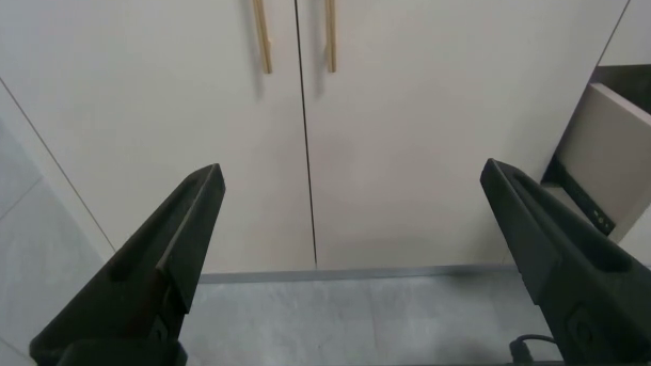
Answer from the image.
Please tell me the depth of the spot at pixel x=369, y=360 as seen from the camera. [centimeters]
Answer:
67.6 cm
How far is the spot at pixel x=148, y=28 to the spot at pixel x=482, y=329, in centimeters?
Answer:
78.4 cm
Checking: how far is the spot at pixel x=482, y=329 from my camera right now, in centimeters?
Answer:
71.3 cm
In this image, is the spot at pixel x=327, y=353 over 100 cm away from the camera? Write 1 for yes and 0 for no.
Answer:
0
